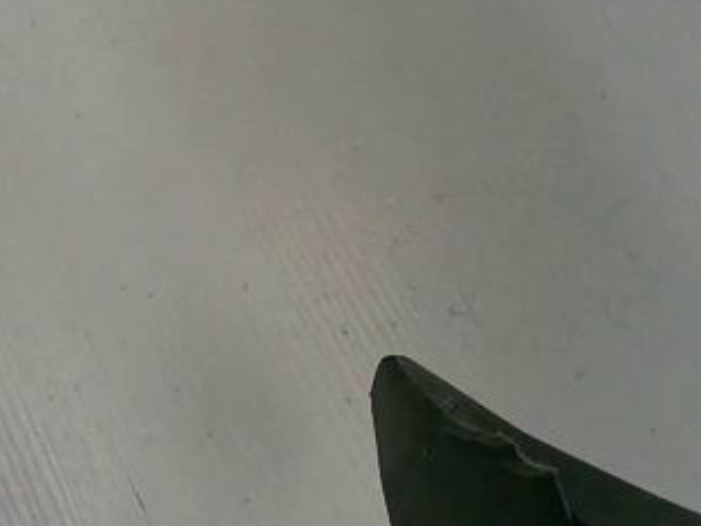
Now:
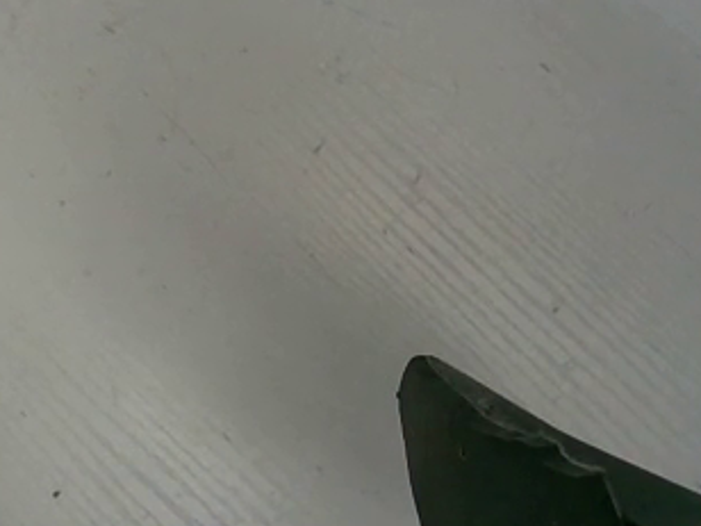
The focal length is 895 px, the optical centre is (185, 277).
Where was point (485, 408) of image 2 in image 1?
on the gripper
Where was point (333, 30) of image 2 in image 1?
[630, 281]
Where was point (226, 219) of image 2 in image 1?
[486, 403]
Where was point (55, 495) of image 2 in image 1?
out of view
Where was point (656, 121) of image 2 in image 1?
out of view
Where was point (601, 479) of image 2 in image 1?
on the gripper
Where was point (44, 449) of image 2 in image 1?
out of view
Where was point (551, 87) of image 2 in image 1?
out of view
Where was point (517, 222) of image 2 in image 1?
out of view
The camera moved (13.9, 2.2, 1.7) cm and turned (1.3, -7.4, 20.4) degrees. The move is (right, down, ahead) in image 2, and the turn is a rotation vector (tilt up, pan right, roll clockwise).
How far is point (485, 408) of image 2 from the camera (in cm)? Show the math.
In image 1: it moves with the camera, so can't triangulate
Depth ≈ 11.8 cm
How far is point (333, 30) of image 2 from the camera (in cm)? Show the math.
In image 1: (630, 281)
Lens distortion: small
With the camera's turn undone = (630, 281) rotated by (-1.3, 7.4, -20.4) degrees = (756, 114)
Parallax in x = 756 − 333 = 423 px
Pixels from centre = 756 − 185 = 571 px
Depth = (focal length × move right − pixels from centre × move ahead) / parallax = (895 × 13.9 − 571 × 1.7) / 423 = (12440.5 − 970.7) / 423 = 11469.8 / 423 = 27.1 cm
